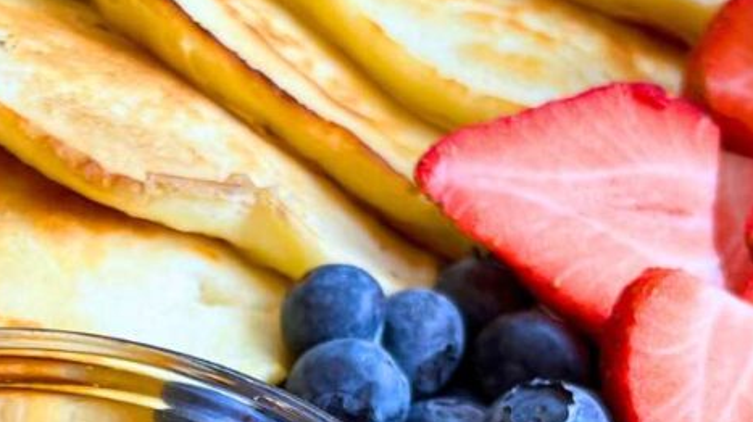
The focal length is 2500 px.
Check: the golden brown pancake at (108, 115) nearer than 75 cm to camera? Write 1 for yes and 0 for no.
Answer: 1
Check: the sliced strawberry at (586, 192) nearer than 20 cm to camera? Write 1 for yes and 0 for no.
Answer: 0
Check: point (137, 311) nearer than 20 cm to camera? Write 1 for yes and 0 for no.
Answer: 0
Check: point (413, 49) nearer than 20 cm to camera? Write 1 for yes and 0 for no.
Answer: 0
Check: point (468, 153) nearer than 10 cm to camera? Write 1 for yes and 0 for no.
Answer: 0
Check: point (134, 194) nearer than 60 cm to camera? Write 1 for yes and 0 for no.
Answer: 1
